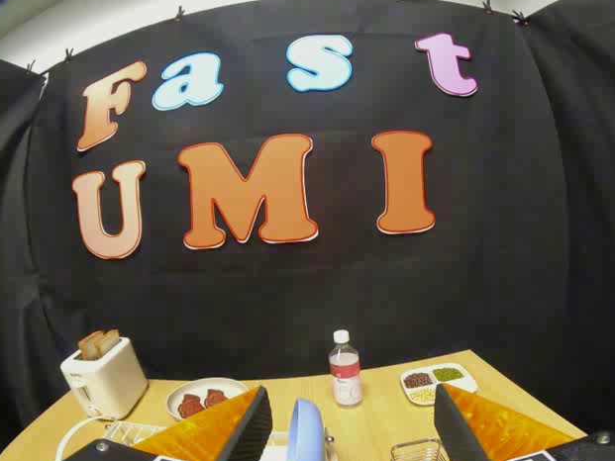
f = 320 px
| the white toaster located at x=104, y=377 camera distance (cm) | 48.6 |
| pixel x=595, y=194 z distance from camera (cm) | 63.6 |
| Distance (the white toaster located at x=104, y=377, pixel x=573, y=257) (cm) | 123.9 |
